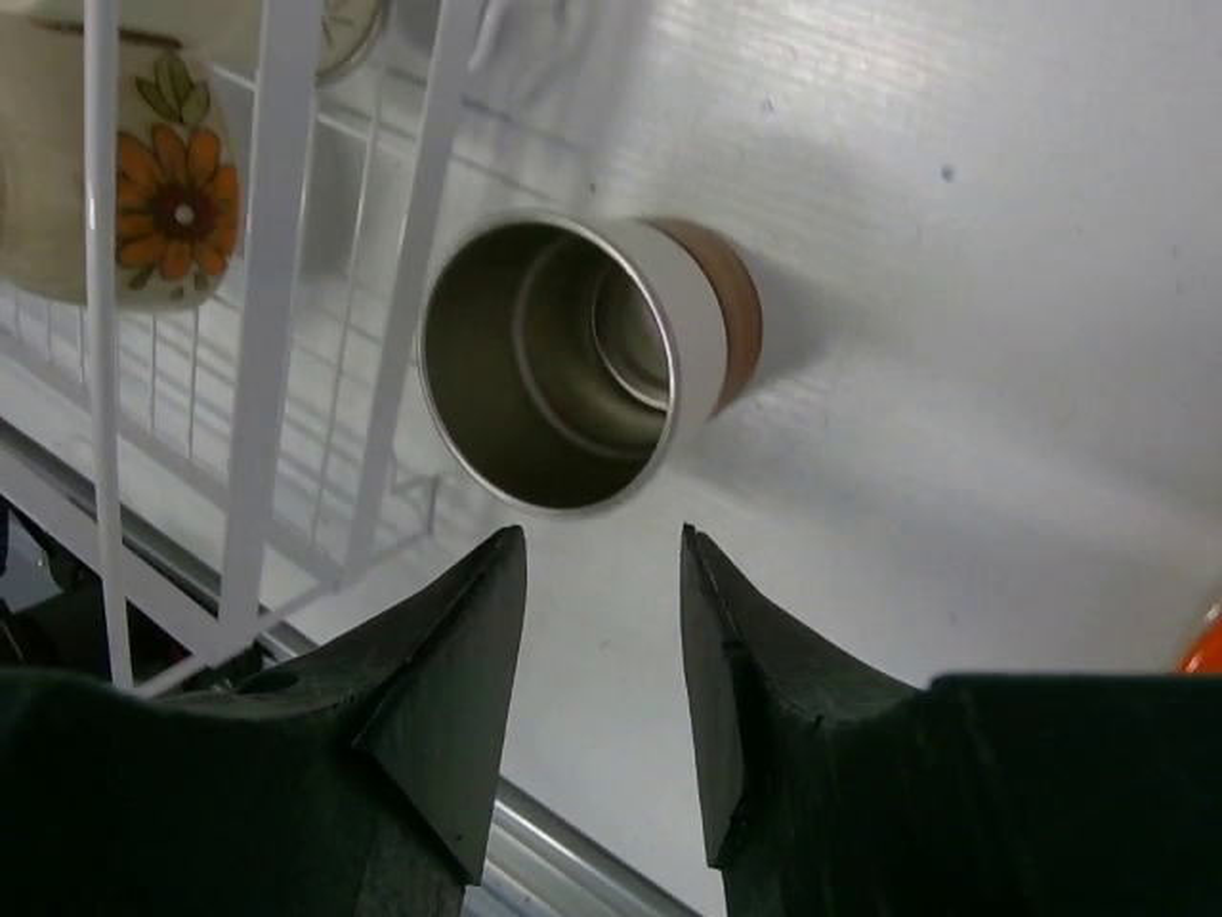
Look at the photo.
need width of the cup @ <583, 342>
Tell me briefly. Somewhere near 9.7cm.
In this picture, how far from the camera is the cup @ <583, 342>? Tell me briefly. About 26.1cm.
